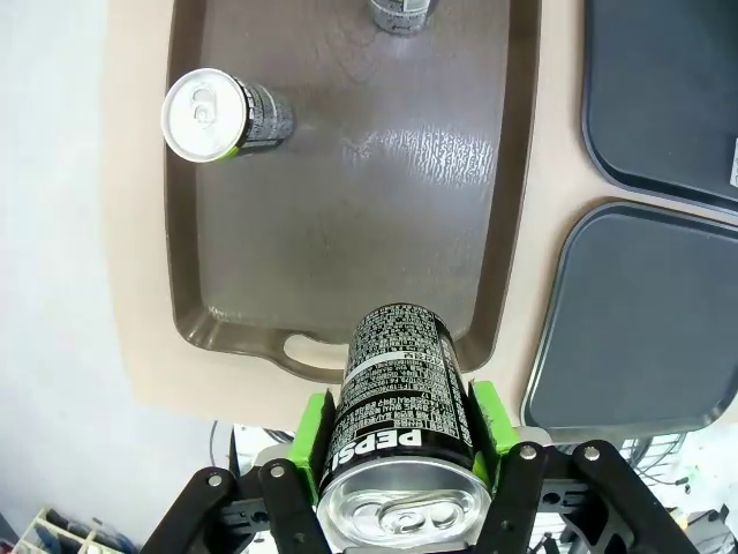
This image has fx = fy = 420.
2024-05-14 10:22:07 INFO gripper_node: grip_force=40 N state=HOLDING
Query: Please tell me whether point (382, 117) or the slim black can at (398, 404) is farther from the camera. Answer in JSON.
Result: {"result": "point (382, 117)"}
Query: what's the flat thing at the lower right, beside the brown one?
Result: a dark grey tray
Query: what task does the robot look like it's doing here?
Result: moving drink cans with a gripper
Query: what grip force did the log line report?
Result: 40 N
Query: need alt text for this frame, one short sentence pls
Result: A gripper with green-edged fingers holds a black can near a brown tray with other cans on it.
